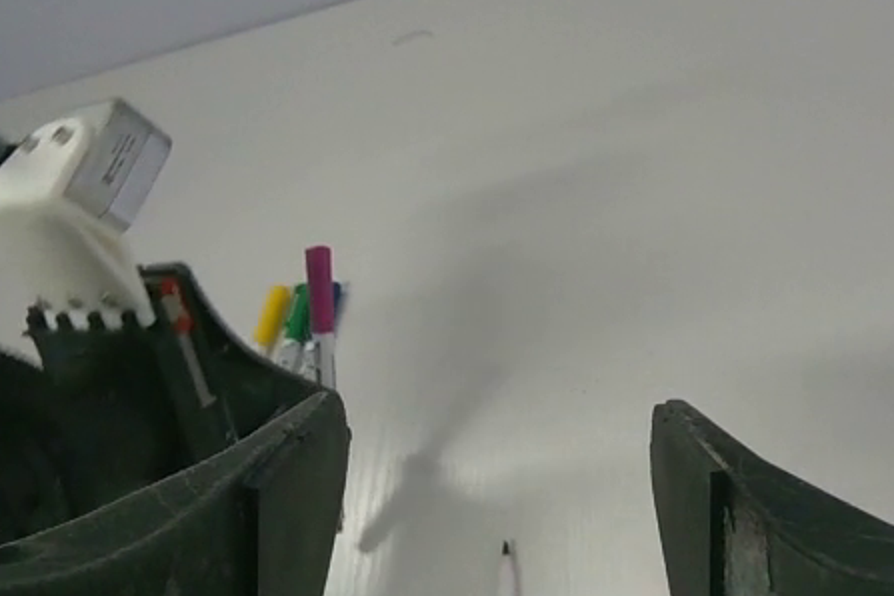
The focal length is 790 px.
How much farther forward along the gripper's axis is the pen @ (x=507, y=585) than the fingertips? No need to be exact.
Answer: Approx. 54 mm.
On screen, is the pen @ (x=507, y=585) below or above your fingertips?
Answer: Below.
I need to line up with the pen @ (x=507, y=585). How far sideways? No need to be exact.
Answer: 7 mm left.
